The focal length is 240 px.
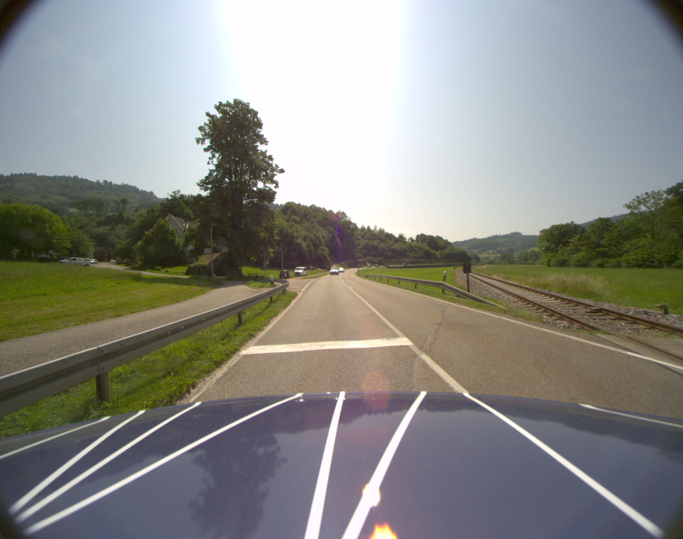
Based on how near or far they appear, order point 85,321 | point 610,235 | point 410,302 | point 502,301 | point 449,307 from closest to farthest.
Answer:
point 85,321
point 449,307
point 410,302
point 502,301
point 610,235

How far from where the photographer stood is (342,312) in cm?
910

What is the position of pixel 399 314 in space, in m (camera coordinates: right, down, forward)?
(1.96, 1.46, 8.23)

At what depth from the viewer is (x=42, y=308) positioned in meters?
8.17

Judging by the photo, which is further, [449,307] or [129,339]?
[449,307]

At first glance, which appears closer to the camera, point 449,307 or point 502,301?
point 449,307

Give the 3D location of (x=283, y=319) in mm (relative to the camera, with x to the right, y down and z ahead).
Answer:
(-2086, 1645, 8423)

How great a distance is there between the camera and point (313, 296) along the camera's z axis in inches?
585

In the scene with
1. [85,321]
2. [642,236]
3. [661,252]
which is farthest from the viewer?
[642,236]

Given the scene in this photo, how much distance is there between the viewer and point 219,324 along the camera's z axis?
5.31 meters

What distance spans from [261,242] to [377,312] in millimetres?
33861

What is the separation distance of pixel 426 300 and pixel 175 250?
63.8 m

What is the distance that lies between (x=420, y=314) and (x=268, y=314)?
533cm

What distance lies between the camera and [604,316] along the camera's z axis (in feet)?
25.6

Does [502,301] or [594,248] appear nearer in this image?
[502,301]

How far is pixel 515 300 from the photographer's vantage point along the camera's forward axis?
12.1 m

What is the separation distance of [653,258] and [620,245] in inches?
598

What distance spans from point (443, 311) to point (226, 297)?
11.7 m

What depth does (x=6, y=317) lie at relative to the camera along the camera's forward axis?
7.05 m

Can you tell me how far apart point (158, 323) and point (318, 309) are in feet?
17.5

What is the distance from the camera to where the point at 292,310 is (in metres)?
10.0

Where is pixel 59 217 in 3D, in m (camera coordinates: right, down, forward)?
(-61.35, -11.76, 51.92)

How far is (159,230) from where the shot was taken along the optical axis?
183ft
